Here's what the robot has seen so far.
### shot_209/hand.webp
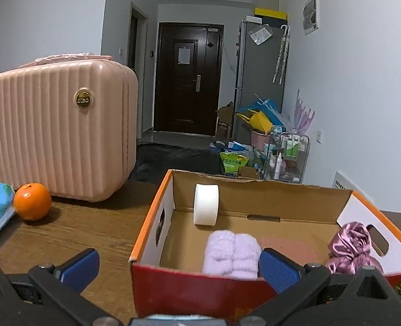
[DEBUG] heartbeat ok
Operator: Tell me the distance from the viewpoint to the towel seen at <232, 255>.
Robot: Roughly 0.238 m.
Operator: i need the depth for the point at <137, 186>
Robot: Estimated at 0.497 m.
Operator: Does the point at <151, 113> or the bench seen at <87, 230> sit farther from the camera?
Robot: The farther one is the point at <151, 113>.
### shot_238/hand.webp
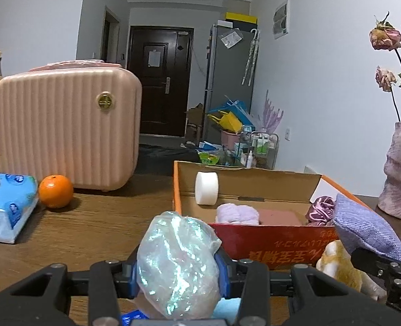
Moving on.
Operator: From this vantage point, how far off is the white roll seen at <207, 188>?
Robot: Roughly 0.442 m.
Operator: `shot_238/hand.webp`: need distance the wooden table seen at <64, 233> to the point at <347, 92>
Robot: They're about 1.361 m apart.
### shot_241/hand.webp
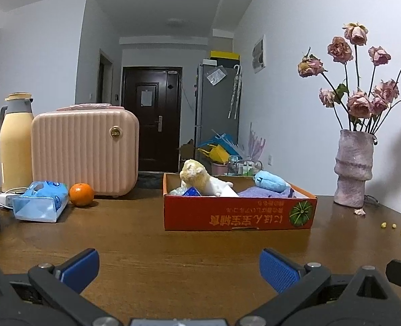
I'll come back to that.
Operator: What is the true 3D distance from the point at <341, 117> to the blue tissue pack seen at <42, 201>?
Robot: ~1.282 m
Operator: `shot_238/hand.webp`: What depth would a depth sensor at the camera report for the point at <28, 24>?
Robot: 2.075 m from the camera.
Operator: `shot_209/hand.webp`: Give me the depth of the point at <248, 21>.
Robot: I'd estimate 2.577 m.
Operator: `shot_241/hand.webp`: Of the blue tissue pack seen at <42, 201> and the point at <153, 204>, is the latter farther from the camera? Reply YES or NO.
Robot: YES
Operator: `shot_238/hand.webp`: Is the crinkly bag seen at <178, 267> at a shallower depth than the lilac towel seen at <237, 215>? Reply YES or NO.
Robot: YES
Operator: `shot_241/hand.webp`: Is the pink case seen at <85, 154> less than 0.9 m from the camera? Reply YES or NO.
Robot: YES
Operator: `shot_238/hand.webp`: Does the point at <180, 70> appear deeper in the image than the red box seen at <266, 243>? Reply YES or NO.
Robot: YES
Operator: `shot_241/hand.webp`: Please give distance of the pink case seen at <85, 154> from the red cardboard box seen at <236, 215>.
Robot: About 0.416 m.
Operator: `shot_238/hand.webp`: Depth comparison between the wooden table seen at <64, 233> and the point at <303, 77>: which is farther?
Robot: Probably the point at <303, 77>.
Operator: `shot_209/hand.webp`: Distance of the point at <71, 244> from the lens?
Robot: It's roughly 0.292 m from the lens.
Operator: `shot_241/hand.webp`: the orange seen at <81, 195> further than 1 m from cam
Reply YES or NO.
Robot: NO
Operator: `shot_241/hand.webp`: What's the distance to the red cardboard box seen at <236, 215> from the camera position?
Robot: Looks like 0.486 m.
